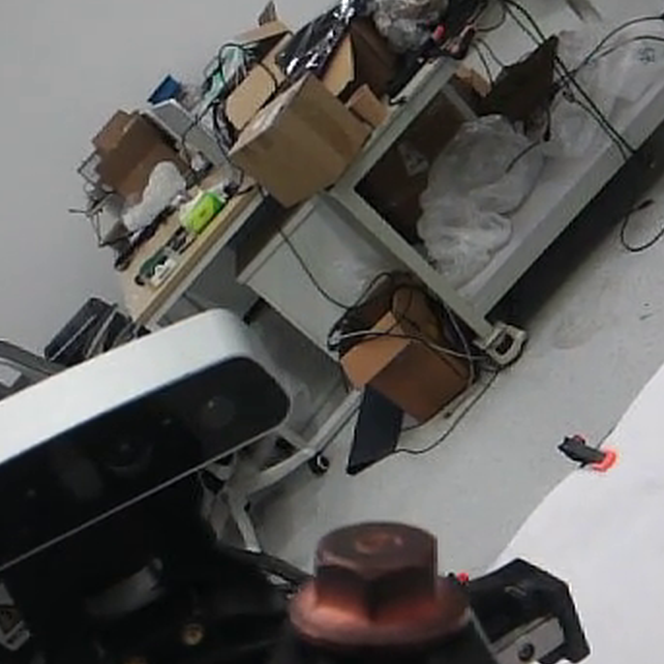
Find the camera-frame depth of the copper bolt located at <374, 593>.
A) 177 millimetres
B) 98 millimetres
B
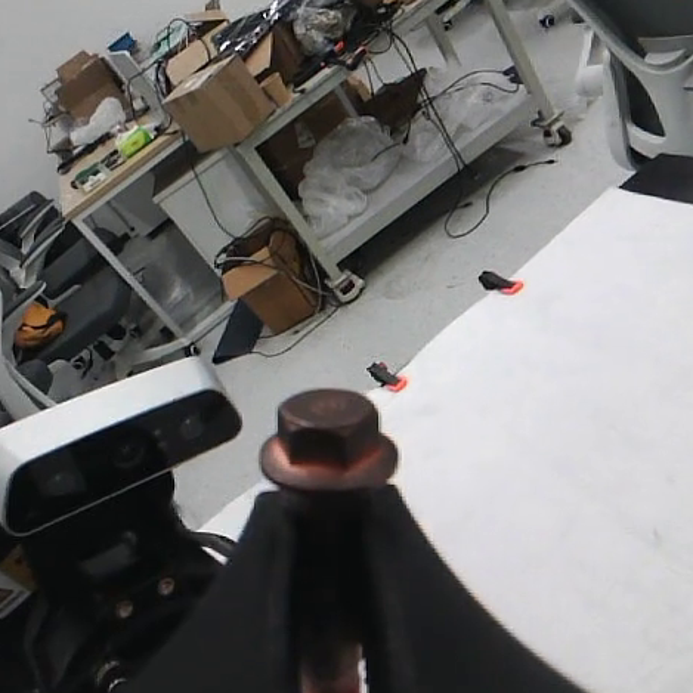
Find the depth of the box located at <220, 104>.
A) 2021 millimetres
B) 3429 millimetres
A
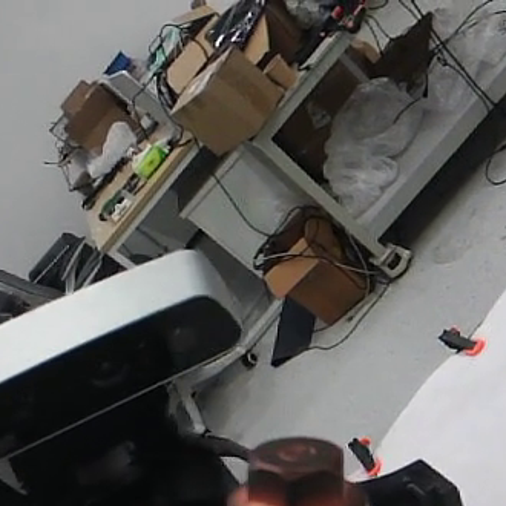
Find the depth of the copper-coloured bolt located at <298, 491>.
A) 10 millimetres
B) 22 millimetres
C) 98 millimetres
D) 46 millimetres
C
